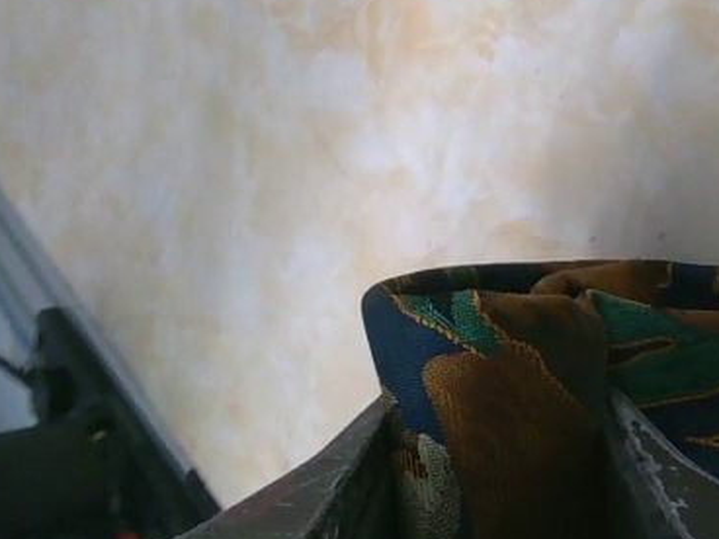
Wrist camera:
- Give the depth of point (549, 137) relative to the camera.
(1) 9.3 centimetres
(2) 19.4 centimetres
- (2)
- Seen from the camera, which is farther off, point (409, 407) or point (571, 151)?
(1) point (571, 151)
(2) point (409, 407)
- (1)
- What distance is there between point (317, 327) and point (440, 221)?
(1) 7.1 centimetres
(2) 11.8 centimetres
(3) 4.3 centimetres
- (1)
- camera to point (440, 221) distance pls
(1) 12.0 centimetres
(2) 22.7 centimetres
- (2)
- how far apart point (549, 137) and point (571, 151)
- 0.8 centimetres.
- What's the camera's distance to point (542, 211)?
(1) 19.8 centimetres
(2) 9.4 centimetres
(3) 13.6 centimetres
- (1)
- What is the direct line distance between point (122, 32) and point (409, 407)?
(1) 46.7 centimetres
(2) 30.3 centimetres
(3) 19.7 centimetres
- (2)
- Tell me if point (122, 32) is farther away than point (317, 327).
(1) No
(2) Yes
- (2)
